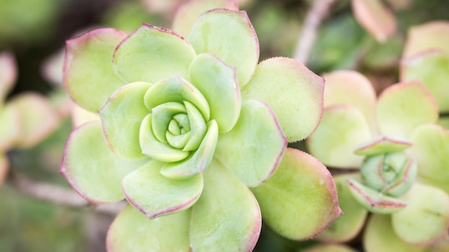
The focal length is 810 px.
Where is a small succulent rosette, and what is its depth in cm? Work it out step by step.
Position in the image: (194, 140)
Edges: (116, 30), (256, 240)
Apparent size = √((256 - 116)² + (240 - 30)²) = 252 px
Actual size ≈ 8.2 cm
Depth = focal length · actual size / apparent size = 810 · 8.2 / 252 = 26.4 cm
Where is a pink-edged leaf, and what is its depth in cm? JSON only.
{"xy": [224, 221], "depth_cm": 26.3}
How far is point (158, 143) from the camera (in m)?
0.268
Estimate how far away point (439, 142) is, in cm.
27.7
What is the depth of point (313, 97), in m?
0.253
